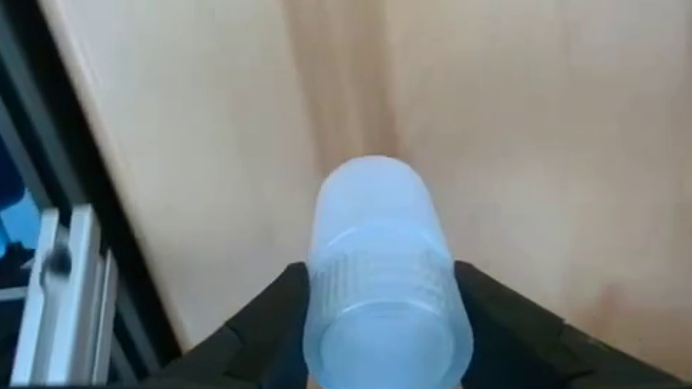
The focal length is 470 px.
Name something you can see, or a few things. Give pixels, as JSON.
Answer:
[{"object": "pale clear bottle", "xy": [381, 273]}]

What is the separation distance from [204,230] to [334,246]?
2.90 inches

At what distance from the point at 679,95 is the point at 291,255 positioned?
0.124m

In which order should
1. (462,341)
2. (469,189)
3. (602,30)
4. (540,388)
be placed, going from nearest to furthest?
(540,388), (462,341), (602,30), (469,189)

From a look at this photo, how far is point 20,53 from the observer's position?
13.6 cm

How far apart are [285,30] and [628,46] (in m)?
0.092

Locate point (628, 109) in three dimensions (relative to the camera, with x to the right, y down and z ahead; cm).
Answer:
(7.9, -2.4, 13.0)

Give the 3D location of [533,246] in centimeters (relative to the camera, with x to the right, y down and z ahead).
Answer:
(6.0, 1.7, 14.9)

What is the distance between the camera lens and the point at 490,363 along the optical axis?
81 millimetres

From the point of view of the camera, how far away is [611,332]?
160 millimetres

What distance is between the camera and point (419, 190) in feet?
0.393

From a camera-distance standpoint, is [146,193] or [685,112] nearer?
[685,112]

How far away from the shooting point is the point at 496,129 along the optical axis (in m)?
0.136

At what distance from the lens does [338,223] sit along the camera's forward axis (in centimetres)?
10.6

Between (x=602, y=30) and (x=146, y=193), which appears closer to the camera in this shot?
(x=602, y=30)

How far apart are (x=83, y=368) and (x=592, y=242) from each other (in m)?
0.163

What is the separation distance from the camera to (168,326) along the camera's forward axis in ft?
0.578

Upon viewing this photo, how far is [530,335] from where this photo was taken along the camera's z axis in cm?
7.0
